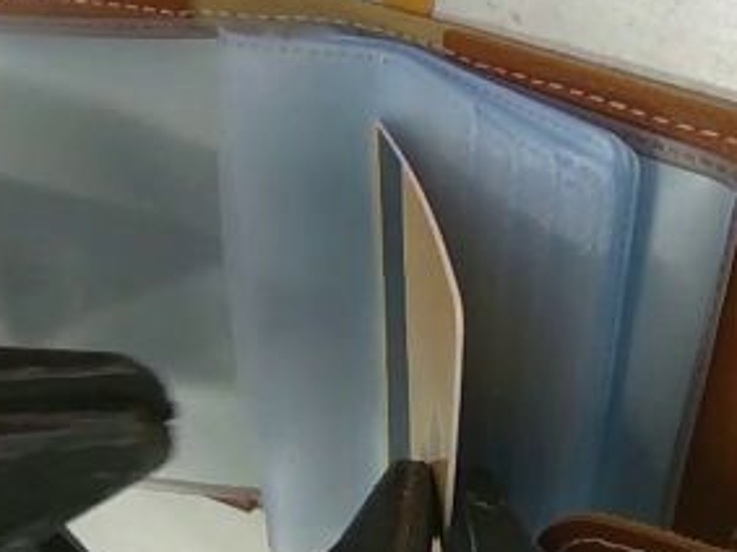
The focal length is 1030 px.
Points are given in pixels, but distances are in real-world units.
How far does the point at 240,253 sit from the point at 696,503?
0.273ft

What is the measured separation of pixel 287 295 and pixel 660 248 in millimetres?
71

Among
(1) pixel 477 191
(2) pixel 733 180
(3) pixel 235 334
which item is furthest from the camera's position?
(3) pixel 235 334

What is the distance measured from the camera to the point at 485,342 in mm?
143

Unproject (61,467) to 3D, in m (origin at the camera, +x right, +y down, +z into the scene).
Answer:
(-0.040, 0.025, 0.137)

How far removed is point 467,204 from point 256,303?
50 mm

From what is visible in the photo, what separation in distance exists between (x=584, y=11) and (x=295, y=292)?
0.070 m

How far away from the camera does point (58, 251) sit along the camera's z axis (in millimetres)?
183

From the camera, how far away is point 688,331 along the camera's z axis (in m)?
0.119

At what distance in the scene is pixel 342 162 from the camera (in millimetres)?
154

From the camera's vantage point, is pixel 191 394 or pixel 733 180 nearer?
pixel 733 180

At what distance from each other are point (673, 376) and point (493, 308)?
28mm

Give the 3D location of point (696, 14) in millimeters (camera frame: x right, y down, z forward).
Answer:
(36, -28, 111)

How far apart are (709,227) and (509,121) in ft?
0.095

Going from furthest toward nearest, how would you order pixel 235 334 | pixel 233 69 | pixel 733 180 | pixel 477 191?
1. pixel 235 334
2. pixel 233 69
3. pixel 477 191
4. pixel 733 180

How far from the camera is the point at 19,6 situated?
6.65 inches

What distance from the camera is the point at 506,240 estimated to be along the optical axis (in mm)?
134

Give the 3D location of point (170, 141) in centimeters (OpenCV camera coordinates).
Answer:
(-3.1, -2.1, 16.7)

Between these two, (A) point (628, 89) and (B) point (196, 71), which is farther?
(B) point (196, 71)

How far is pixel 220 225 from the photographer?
0.171 metres

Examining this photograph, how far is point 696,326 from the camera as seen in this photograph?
0.118 meters

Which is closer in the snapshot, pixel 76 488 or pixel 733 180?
pixel 733 180

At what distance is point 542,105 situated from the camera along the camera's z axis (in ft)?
0.403
